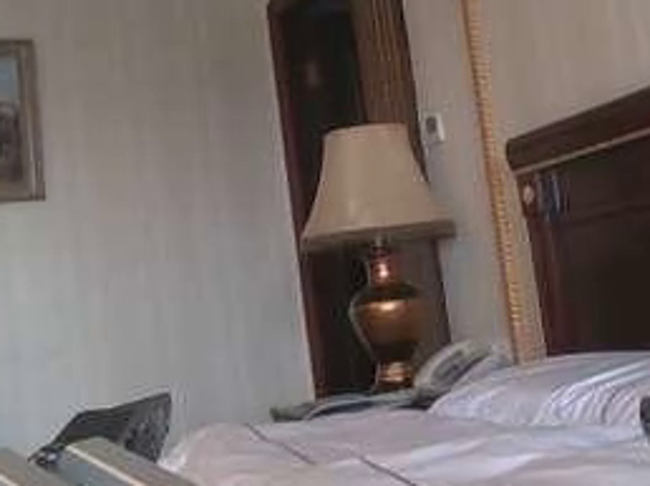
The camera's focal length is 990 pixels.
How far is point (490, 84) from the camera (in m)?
2.60
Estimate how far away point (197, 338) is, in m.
3.84
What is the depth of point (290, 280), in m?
4.03
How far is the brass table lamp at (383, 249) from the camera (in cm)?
274.6
